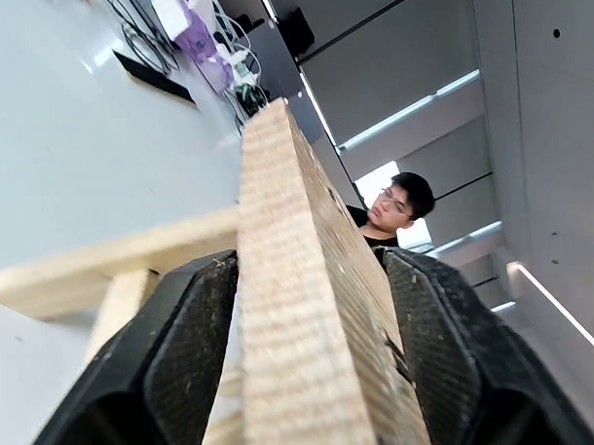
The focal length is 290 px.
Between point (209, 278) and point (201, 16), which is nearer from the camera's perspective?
point (209, 278)

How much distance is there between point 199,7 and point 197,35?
57mm

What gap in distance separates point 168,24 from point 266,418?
0.80m

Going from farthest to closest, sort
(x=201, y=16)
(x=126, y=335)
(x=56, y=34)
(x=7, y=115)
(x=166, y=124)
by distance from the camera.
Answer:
(x=201, y=16)
(x=166, y=124)
(x=56, y=34)
(x=7, y=115)
(x=126, y=335)

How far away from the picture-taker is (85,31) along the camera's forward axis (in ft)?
1.41

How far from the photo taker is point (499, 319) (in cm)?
5.8

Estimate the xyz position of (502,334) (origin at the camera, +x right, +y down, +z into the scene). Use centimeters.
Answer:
(4.0, 2.2, 5.5)

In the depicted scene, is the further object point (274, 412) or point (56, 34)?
point (56, 34)

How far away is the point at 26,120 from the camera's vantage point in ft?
0.92

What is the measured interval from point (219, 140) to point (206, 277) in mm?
704

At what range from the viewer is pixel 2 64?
0.28 m

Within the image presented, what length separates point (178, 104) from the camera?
60.6 centimetres

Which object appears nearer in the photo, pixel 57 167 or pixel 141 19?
pixel 57 167

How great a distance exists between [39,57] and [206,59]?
0.55 metres

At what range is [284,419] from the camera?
0.06m

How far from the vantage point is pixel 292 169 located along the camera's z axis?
0.11 meters

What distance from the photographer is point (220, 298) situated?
0.278ft

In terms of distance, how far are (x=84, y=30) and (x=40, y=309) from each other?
0.41 meters

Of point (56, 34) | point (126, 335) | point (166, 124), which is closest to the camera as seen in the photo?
point (126, 335)

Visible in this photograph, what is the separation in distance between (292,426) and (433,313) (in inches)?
1.57

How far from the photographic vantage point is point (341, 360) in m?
0.06

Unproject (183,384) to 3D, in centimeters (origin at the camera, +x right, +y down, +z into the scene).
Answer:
(-2.4, 3.5, 6.2)

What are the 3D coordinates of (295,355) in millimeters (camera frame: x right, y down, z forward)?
(0, 31, 67)
